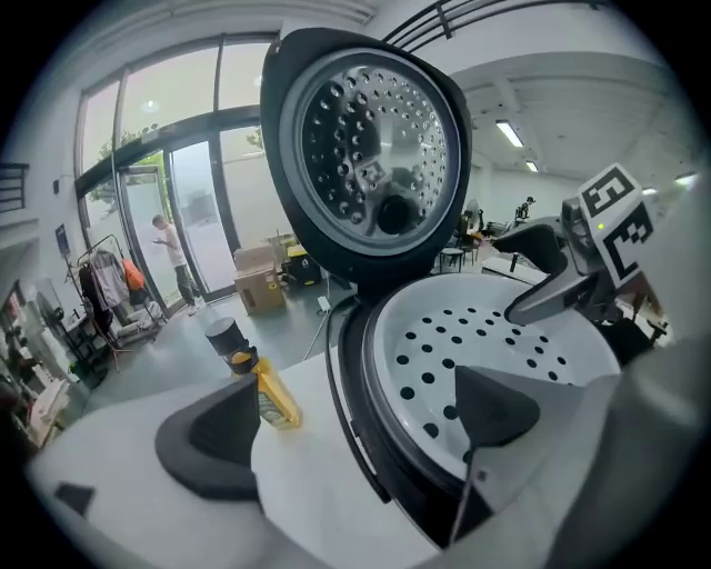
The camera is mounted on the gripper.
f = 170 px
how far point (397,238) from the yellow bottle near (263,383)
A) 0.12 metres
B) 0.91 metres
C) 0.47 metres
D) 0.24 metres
D)

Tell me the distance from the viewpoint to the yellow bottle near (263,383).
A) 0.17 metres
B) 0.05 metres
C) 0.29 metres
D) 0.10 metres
A)

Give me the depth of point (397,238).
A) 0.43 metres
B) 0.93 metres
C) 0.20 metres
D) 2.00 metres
C)

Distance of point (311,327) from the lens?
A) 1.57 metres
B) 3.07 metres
A)

